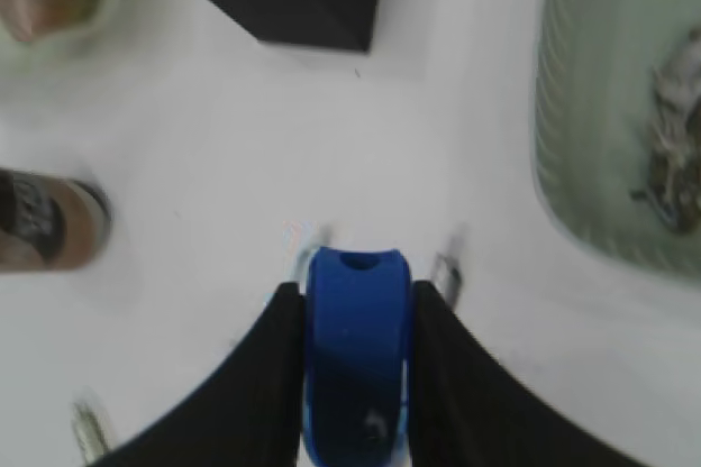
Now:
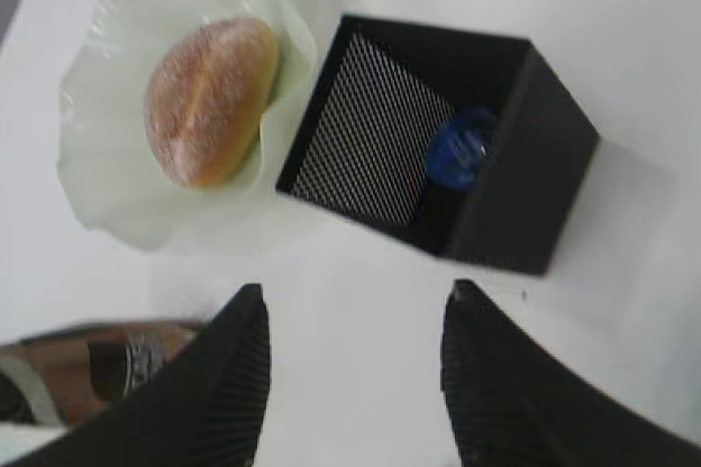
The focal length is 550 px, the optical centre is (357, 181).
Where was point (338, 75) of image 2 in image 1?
out of view
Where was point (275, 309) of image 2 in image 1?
[149, 150]
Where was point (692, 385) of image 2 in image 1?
[472, 101]
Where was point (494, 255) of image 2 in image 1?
[327, 4]
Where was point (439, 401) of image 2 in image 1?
[304, 173]
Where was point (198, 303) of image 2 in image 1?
[68, 170]
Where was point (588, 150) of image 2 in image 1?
out of view
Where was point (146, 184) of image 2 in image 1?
out of view
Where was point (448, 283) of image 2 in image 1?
[298, 85]
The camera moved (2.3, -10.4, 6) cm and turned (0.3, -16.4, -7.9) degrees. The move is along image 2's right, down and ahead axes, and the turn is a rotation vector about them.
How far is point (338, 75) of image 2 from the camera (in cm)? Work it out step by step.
In image 1: out of view, so can't triangulate
Estimated depth ~ 20.5 cm
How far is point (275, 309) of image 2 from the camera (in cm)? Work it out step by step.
In image 1: (149, 150)
Lens distortion: small
Without the rotation = (149, 150) rotated by (-0.3, 16.4, 7.9) degrees = (321, 139)
Shift in y = 139 - 309 = -170 px
Pixels from centre = 139 - 181 = -42 px
Depth = (focal length * move down - pixels from centre * move ahead) / shift = (550 * (-10.4) - (-42) * 6) / (-170) = (-5720 - (-252)) / (-170) = -5468 / (-170) = 32.2 cm
